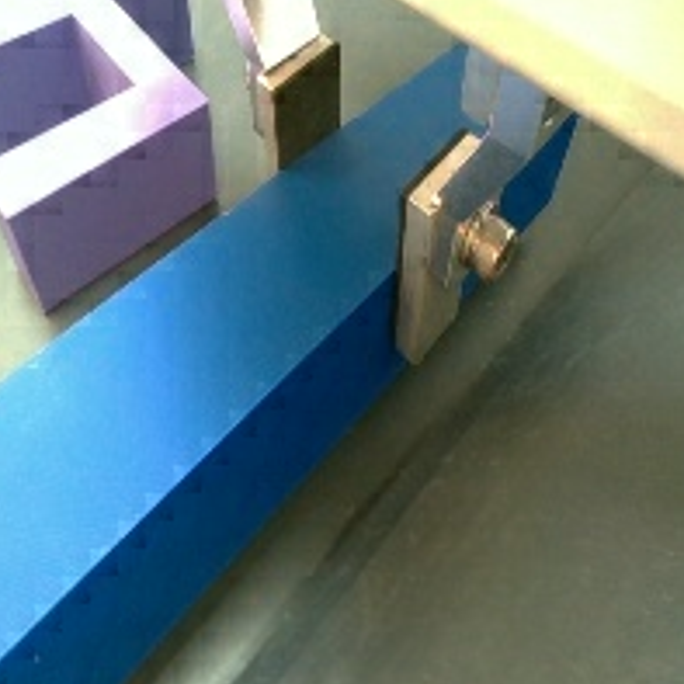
Checking the spot at x=196, y=470 against the spot at x=230, y=185, the one with less depth is the spot at x=196, y=470.
Relative to the camera, the spot at x=439, y=92 sits at a depth of 15.6 centimeters.
The spot at x=654, y=355 and the spot at x=439, y=92 are 7.7 centimeters apart.
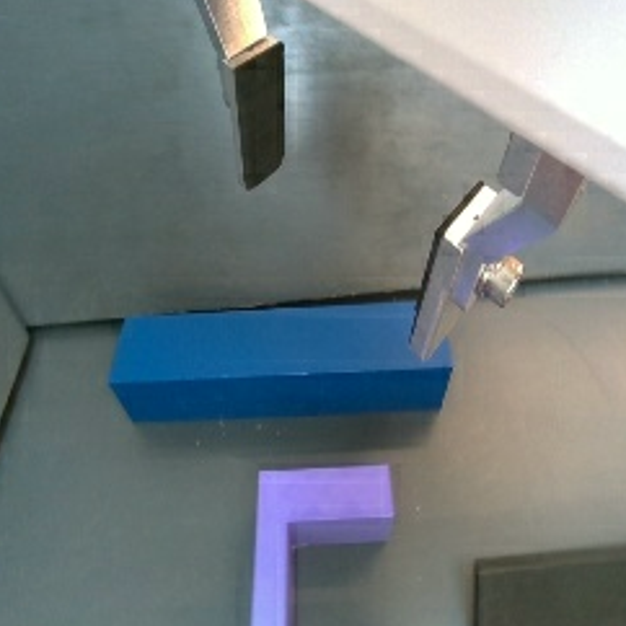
Checking the spot at x=340, y=601 against the spot at x=373, y=55, the one with less depth is the spot at x=340, y=601.
Relative to the camera, the spot at x=363, y=591 sits at a depth of 20.8 centimeters.
The spot at x=373, y=55 and the spot at x=363, y=591 are 25.2 centimeters apart.
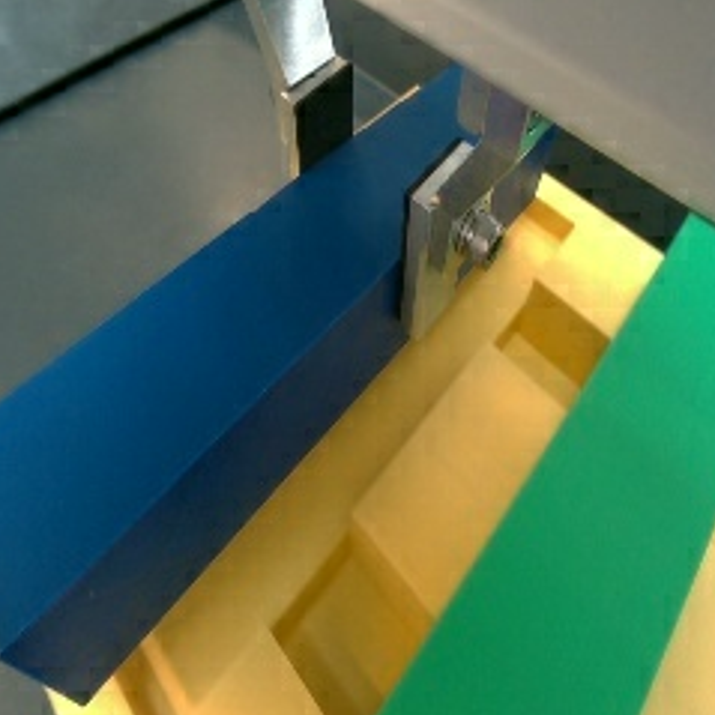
Checking the spot at x=37, y=569 against the spot at x=620, y=303, the one with less depth is the spot at x=37, y=569.
Relative to the camera, the spot at x=554, y=225 sits at a depth of 20.5 centimeters.
The spot at x=70, y=683 and the spot at x=163, y=204 are 22.5 centimeters apart.
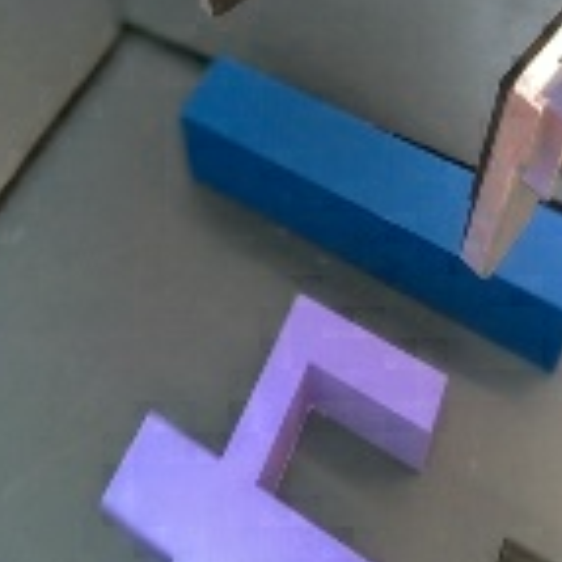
Checking the spot at x=147, y=96 against the spot at x=501, y=21, the one with less depth is the spot at x=501, y=21.
Relative to the camera, the spot at x=229, y=469 sits at a depth of 23.5 centimeters.
The spot at x=501, y=21 and the spot at x=143, y=477 are 23.6 centimeters apart.
